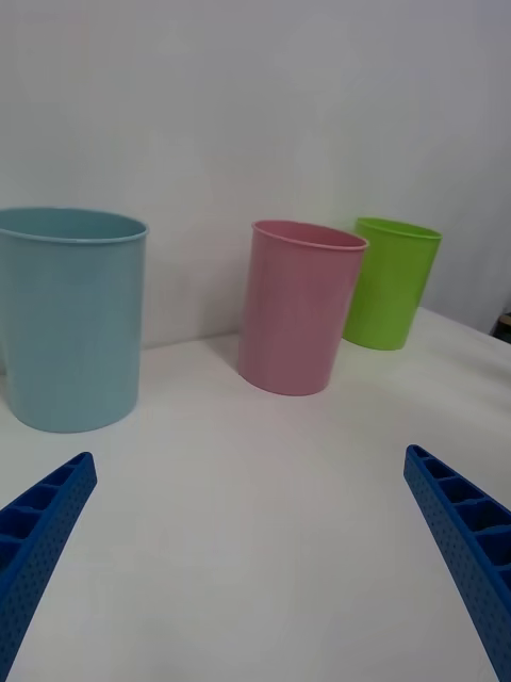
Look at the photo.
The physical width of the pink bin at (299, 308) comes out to 13.3 cm.
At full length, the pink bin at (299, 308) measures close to 25.9 cm.
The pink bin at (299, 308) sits 51.0 cm from the camera.
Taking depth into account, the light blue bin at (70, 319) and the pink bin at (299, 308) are 25.8 cm apart.
